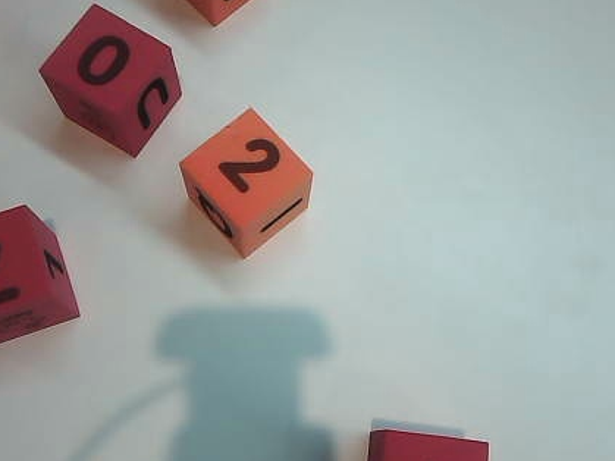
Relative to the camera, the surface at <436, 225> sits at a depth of 40.5cm.
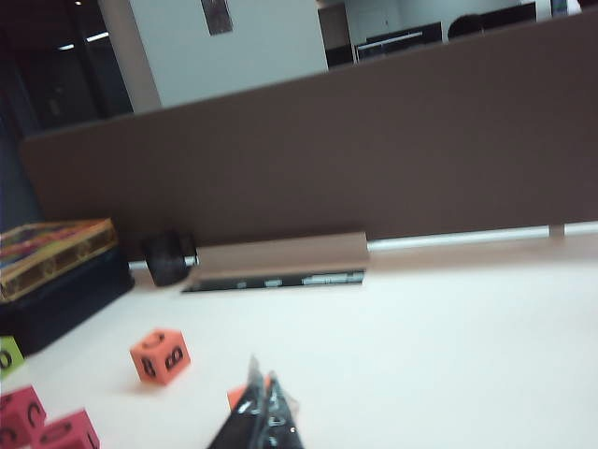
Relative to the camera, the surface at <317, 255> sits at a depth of 83.1cm.
